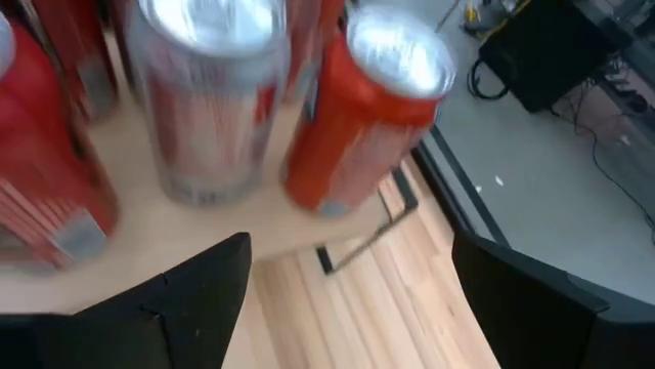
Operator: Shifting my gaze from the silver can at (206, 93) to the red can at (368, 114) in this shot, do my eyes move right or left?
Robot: right
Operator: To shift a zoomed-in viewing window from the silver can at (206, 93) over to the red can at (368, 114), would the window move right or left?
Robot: right
